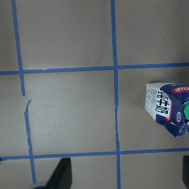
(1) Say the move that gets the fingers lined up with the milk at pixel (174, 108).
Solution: 10.1 centimeters right, 1.3 centimeters up
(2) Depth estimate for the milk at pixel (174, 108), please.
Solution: 33.1 centimeters
